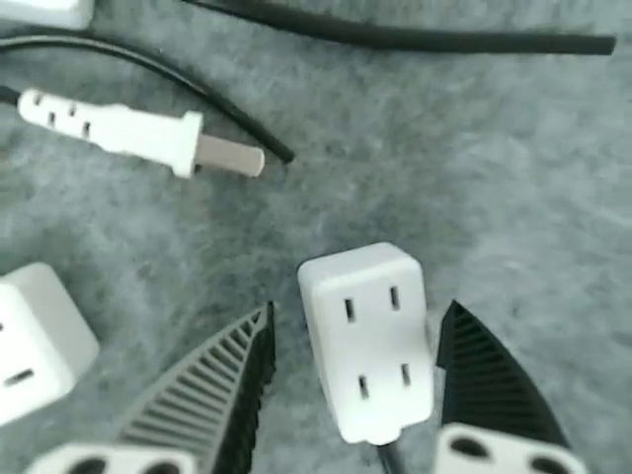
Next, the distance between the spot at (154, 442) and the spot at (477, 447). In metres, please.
0.055 meters
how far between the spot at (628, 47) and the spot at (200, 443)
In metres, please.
0.146 meters
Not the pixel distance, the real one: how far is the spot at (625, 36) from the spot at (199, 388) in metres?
0.142 meters
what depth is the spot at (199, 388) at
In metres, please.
0.090 meters
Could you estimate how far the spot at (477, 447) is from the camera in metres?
0.076 meters
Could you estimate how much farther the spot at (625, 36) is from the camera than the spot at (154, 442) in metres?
0.045 meters
